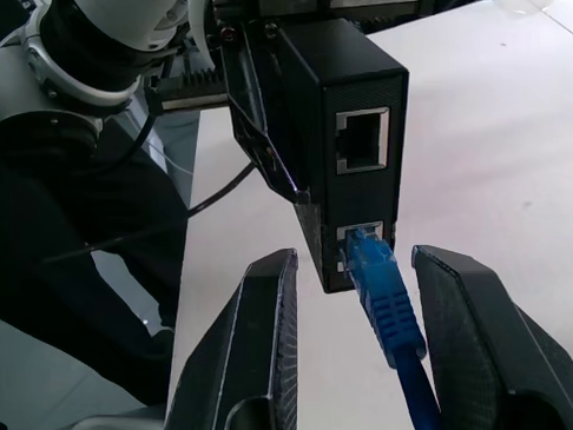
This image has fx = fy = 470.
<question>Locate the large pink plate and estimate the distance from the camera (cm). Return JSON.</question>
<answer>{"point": null, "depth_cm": null}</answer>
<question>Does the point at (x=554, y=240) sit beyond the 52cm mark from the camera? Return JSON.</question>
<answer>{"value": false}</answer>
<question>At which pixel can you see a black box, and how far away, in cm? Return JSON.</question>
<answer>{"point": [335, 136], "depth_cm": 10.2}</answer>
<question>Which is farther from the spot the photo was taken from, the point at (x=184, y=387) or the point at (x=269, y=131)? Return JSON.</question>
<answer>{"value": "point at (x=269, y=131)"}</answer>
